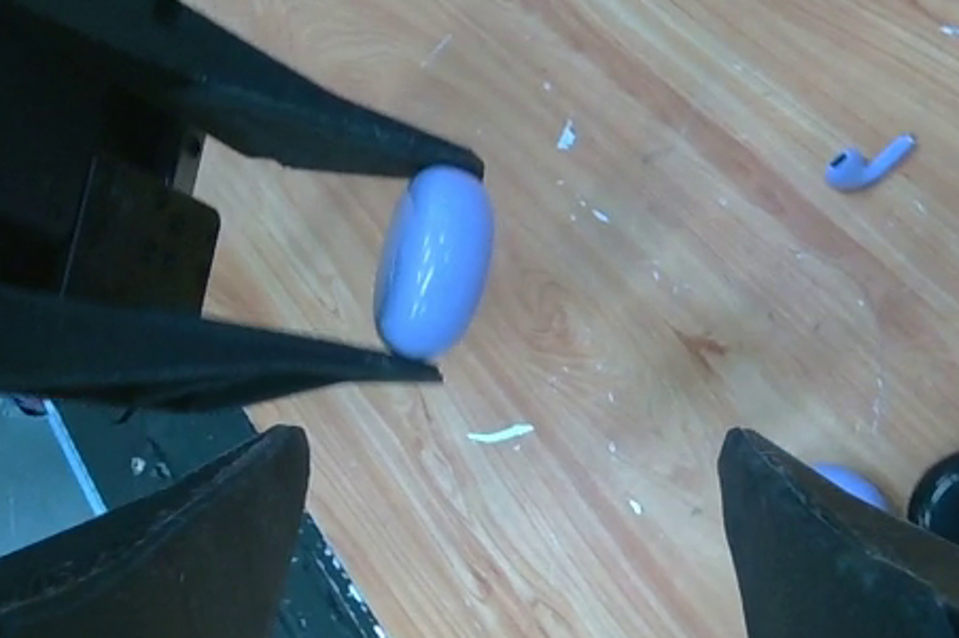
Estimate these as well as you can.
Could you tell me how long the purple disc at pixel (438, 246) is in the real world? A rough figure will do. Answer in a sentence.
The estimated length of the purple disc at pixel (438, 246) is 5 centimetres.

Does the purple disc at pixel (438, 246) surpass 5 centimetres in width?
no

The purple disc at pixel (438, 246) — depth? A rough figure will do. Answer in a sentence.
In camera coordinates, the purple disc at pixel (438, 246) has a depth of 19 centimetres.

